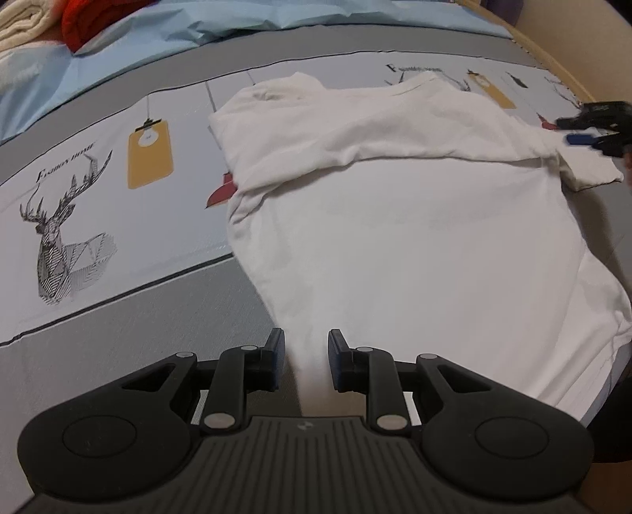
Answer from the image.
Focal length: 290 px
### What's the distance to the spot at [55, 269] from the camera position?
Approx. 24.7 cm

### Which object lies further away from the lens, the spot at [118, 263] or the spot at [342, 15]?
The spot at [342, 15]

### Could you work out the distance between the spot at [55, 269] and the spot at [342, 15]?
Approx. 69.2 cm

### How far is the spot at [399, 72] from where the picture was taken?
Approx. 41.3 cm

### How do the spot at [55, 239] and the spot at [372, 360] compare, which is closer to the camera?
The spot at [372, 360]

